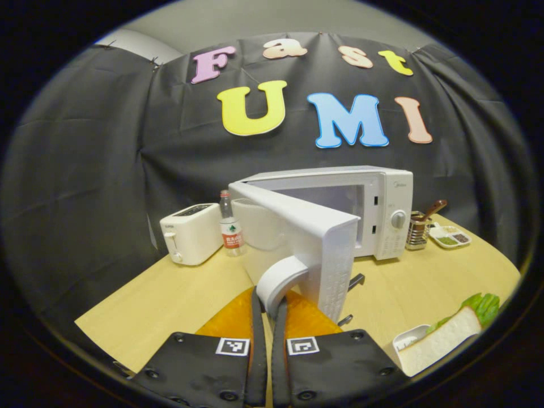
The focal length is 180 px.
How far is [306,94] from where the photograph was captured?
700 millimetres

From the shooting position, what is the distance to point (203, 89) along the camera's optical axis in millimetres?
743

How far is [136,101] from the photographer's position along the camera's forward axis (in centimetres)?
67.5

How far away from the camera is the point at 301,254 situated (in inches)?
5.19

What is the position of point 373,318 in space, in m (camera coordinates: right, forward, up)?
(0.191, 0.232, -0.240)

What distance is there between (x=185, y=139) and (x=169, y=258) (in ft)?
2.068

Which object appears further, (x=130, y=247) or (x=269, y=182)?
(x=130, y=247)

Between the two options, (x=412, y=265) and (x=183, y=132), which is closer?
(x=412, y=265)

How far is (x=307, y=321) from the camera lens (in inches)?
3.36

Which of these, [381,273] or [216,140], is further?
[216,140]

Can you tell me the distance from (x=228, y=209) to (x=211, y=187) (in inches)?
12.12

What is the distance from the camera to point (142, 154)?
0.795m

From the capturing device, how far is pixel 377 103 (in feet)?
2.166

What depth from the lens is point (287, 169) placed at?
0.776m

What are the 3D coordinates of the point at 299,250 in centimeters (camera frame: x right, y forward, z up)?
(2.1, 13.5, -4.1)

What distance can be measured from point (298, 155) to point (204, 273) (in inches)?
25.03

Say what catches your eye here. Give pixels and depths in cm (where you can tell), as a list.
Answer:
- metal utensil holder (417, 229): 40.9 cm
- water bottle (229, 232)
- white toaster (191, 232): 49.4 cm
- white microwave (386, 198): 35.5 cm
- wooden table (160, 300): 32.8 cm

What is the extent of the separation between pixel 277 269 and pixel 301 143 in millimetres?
724
